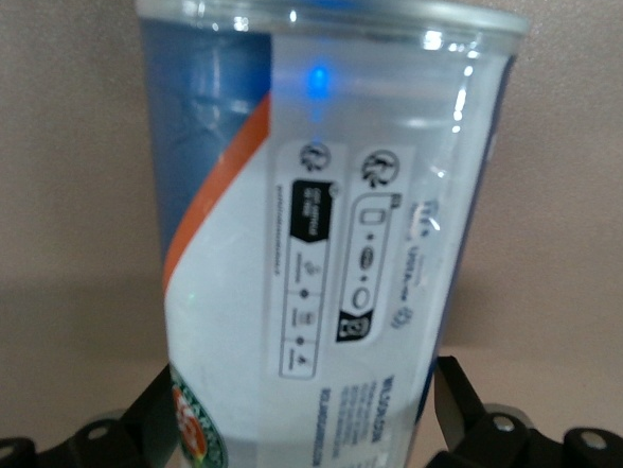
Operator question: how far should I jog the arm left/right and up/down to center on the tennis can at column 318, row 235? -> 6 millimeters right and 66 millimeters up
